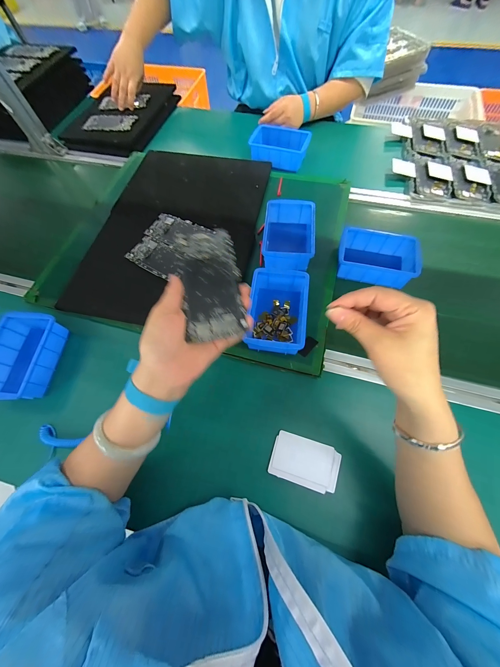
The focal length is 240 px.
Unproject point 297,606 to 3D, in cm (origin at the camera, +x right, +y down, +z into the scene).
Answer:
(3.6, 20.5, 17.9)

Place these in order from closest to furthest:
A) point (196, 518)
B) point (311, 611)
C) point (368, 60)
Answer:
point (311, 611) → point (196, 518) → point (368, 60)

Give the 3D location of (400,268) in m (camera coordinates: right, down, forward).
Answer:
(0.322, -0.139, 0.507)

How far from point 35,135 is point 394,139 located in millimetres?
1027

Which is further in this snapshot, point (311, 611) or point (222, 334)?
point (222, 334)

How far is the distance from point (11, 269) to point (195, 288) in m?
0.887

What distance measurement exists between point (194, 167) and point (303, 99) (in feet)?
1.258

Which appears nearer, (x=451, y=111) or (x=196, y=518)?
(x=196, y=518)

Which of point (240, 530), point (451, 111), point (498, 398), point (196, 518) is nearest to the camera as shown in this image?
point (240, 530)

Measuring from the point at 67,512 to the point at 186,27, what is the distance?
44.86 inches

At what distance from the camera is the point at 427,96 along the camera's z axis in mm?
1444

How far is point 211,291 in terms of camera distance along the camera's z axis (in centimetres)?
29.2

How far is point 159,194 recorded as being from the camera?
59.1cm

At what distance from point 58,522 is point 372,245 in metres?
0.649

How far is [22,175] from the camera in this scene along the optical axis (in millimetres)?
1127

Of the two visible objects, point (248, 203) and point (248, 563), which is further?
point (248, 203)

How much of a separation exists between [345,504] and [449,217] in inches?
26.13

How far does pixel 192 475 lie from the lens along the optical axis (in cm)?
40.4

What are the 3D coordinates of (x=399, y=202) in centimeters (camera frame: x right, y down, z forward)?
(37.5, -32.9, 59.7)

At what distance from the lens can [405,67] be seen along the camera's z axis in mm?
1282

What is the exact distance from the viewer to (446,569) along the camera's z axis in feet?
0.742

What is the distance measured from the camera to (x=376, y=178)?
0.626 meters

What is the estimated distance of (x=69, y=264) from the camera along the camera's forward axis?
54.6 centimetres
